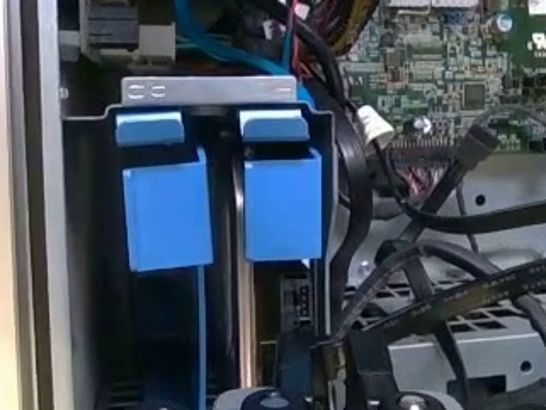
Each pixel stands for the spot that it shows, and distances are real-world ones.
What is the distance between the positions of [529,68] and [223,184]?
21.1 cm

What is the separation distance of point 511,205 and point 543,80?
0.218 feet

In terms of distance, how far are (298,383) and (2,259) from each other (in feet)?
0.738

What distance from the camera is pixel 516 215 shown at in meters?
0.345

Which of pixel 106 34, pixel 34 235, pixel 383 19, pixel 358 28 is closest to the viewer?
pixel 34 235

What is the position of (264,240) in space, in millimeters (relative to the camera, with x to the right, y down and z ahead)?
(-2, 9, 173)

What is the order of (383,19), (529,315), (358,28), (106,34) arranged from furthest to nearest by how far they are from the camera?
(383,19), (529,315), (358,28), (106,34)

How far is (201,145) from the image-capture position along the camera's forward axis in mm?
174

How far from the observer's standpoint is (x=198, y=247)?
171mm

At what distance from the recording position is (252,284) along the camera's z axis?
0.592 feet

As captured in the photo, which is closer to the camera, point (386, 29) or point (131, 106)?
point (131, 106)

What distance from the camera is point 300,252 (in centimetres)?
17.5

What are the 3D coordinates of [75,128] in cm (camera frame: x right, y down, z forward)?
(-4.8, -1.9, 16.2)

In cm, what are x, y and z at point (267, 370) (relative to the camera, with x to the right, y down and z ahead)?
(-0.1, 4.4, 18.5)

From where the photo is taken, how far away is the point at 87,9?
0.171m

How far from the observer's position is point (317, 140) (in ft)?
0.576

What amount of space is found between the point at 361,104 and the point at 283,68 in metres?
0.101

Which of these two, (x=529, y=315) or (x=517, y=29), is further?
(x=517, y=29)

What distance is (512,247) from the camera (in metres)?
0.350

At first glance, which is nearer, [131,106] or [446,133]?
[131,106]

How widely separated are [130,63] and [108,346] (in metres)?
0.135

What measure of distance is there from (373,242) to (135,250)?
0.578 feet

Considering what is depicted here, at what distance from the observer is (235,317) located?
0.185m
